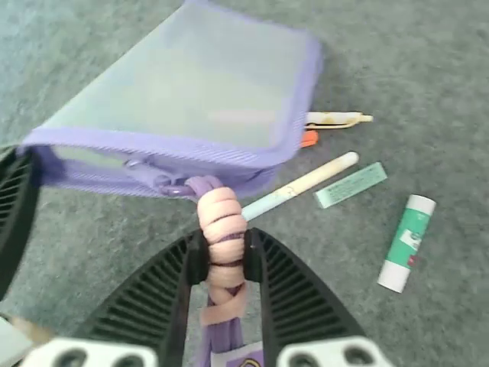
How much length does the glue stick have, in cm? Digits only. 8.3
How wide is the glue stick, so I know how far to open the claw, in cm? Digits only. 2.1
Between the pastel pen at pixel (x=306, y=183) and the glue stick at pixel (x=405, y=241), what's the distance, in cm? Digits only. 9.4
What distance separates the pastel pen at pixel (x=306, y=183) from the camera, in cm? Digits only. 30.7
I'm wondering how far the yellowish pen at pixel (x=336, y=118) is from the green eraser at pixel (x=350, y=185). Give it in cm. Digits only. 6.1
